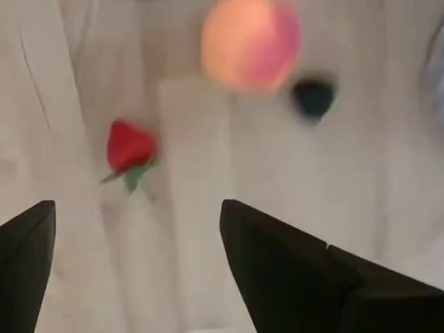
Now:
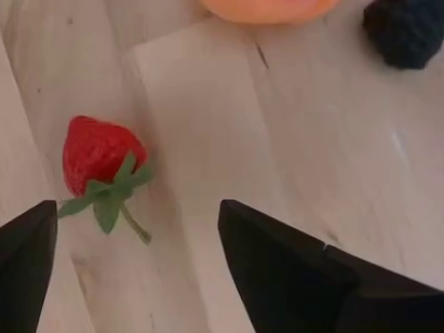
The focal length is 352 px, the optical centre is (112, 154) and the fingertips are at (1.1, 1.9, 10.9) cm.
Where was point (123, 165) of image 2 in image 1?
[146, 160]
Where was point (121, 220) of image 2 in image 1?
[139, 187]
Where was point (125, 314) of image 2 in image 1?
[132, 242]
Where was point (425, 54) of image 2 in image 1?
[318, 112]
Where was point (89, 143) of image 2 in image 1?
[125, 142]
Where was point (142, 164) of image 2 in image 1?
[155, 159]
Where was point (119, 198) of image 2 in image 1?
[138, 173]
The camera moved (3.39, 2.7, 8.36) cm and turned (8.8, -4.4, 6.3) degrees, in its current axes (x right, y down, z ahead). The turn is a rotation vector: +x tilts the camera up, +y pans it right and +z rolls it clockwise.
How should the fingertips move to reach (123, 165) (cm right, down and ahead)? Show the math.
Same point in image 1: (146, 160)
Lens distortion: small
Corrected for the turn = (146, 160) rotated by (-8.8, 4.4, -6.3) degrees = (178, 210)
Disparity in x = 178 − 123 = 55 px
Pixels from centre = 178 − 112 = 66 px
Depth = (focal length × move right − pixels from centre × move ahead) ÷ disparity = (352 × 3.39 − 66 × 8.36) ÷ 55 = (1193.28 − 551.76) ÷ 55 = 641.52 ÷ 55 = 11.7 cm
Right of the camera = (x − centre x) × depth ÷ focal length = (123 − 112) × 11.7 ÷ 352 = 0.4 cm
Down from the camera = (y − centre y) × depth ÷ focal length = (165 − 154) × 11.7 ÷ 352 = 0.4 cm
From the fingertips = (right, down, depth) − fingertips = (0.4, 0.4, 11.7) − (1.1, 1.9, 10.9) = (-0.7, -1.5, 0.8) cm
Would the fingertips close on that exact spot? maybe
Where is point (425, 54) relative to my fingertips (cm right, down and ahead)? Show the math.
Same point in image 1: (318, 112)
Lens distortion: small
Corrected for the turn = (318, 112) rotated by (-8.8, 4.4, -6.3) degrees = (350, 141)
Disparity in y = 141 − 54 = 87 px
Pixels from centre = 141 − 154 = -13 px
Depth = (focal length × move down − pixels from centre × move ahead) ÷ disparity = (352 × 2.7 − (-13) × 8.36) ÷ 87 = (950.4 − (-108.68)) ÷ 87 = 1059.08 ÷ 87 = 12.2 cm
Right of the camera ≈ 11.0 cm
Down from the camera ≈ -3.5 cm
From the fingertips = (right, down, depth) − fingertips = (11.0, -3.5, 12.2) − (1.1, 1.9, 10.9) = (9.9, -5.4, 1.3) cm
Would the fingertips close on that exact spot? no
